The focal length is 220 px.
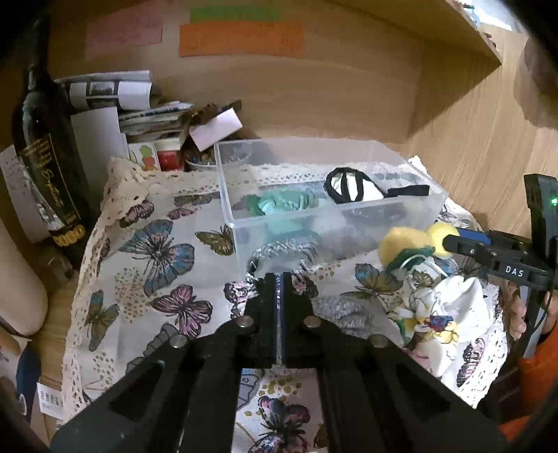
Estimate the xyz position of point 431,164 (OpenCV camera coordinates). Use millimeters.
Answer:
(365, -145, 401)

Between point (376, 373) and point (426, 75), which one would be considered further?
point (426, 75)

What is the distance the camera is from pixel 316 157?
316 millimetres

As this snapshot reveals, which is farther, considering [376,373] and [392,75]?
[392,75]

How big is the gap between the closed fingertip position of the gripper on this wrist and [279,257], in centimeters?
4.3

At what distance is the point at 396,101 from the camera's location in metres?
0.386

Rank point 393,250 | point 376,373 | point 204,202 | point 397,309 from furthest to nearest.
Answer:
1. point 204,202
2. point 393,250
3. point 397,309
4. point 376,373

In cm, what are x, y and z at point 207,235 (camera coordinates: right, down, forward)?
(-7.7, 1.1, 22.2)

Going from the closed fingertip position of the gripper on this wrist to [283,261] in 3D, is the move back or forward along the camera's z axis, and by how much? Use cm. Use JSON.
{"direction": "forward", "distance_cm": 4.8}

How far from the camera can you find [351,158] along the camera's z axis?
335mm

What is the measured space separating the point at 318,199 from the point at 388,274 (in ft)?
0.471

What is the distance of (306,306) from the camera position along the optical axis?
0.302 ft

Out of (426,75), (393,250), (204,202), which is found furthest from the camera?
(426,75)

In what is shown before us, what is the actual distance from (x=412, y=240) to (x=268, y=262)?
0.460ft

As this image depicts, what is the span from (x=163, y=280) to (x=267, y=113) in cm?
31.9

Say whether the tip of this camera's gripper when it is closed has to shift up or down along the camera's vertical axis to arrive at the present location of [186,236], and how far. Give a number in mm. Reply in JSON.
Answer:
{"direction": "up", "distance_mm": 23}

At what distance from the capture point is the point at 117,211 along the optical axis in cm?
21.5

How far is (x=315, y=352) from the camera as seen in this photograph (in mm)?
68

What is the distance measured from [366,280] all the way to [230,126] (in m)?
0.263

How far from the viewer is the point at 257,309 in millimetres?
91

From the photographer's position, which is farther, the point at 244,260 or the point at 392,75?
the point at 392,75

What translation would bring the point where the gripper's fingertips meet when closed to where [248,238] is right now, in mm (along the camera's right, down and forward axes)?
(-21, -25, 22)

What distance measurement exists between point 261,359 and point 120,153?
10.48 inches

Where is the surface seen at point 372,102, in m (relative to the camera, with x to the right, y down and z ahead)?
(0.205, -0.267, 0.380)

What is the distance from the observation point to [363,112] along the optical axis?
391 mm

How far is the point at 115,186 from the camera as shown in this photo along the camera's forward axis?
0.698 feet

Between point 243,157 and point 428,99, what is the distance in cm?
46.0
